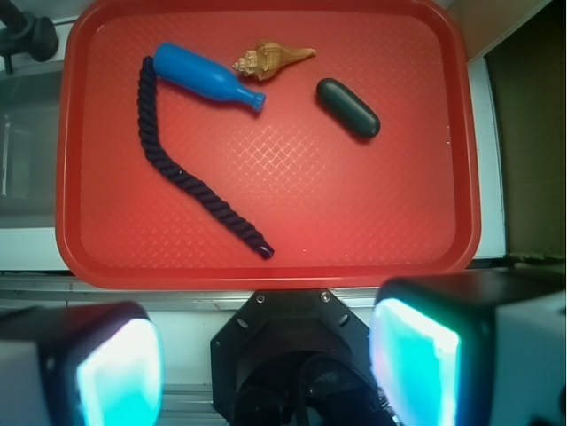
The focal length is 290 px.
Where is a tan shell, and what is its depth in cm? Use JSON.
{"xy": [270, 60], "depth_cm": 26.2}
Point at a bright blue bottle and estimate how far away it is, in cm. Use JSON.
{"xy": [205, 82], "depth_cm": 26.1}
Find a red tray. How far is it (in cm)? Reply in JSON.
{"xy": [292, 257], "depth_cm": 27.9}
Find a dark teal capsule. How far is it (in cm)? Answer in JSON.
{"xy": [347, 106], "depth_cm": 26.9}
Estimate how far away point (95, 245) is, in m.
0.275
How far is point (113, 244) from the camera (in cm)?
27.5
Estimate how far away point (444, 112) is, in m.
0.292
